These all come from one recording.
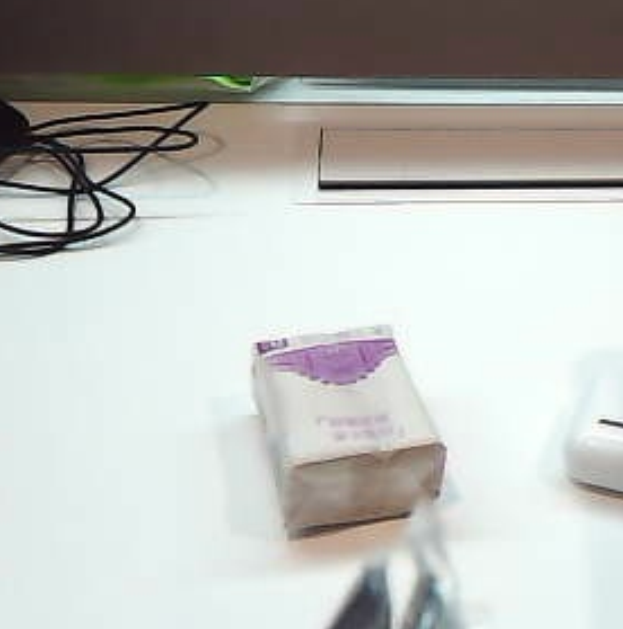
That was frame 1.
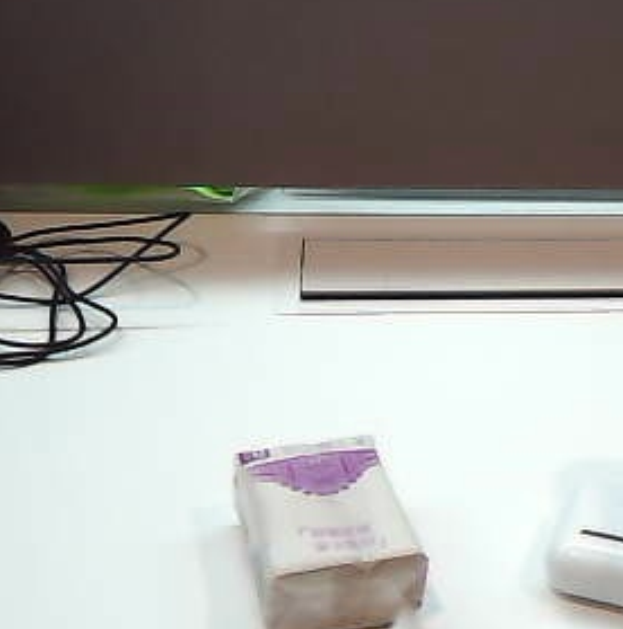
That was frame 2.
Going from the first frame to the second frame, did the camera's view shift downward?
no

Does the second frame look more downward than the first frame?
no

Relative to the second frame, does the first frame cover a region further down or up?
down

